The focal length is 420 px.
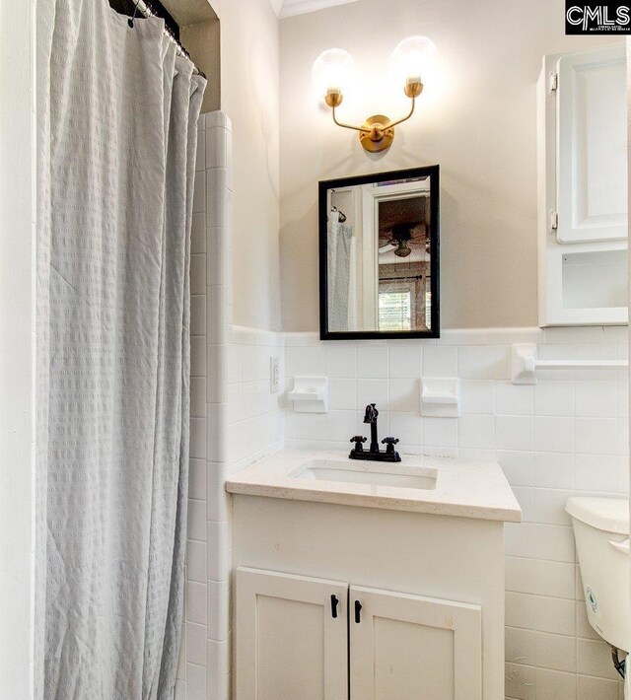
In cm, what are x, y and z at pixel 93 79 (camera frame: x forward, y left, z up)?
(85, 45, 55)

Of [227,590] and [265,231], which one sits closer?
[227,590]

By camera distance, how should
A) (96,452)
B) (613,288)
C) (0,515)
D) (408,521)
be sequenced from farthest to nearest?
1. (613,288)
2. (408,521)
3. (96,452)
4. (0,515)

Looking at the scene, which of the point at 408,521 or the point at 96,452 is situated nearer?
the point at 96,452

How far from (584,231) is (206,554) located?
4.76ft

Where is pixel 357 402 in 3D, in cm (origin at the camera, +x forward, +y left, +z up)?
(160, -16, -20)

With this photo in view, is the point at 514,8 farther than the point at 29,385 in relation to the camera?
Yes

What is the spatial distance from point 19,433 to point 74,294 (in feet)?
1.41

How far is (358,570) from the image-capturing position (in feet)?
3.68

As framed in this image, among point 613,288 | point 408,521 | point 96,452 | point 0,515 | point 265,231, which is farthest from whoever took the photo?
point 265,231

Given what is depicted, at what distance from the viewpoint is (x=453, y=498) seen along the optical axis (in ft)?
3.52

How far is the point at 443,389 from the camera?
1.49 metres

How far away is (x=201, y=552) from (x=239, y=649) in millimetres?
289

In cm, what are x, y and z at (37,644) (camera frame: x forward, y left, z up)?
(76, 50, -53)

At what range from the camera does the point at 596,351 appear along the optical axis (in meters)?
1.36

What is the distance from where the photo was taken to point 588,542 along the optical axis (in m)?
1.25

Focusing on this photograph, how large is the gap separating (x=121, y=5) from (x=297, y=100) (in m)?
0.71

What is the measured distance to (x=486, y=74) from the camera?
1485 mm

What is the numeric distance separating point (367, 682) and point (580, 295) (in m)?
1.26

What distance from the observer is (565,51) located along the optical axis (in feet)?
4.65

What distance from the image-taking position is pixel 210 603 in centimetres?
120

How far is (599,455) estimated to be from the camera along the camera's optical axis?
4.46 feet

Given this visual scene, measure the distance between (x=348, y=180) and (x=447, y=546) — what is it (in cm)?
126
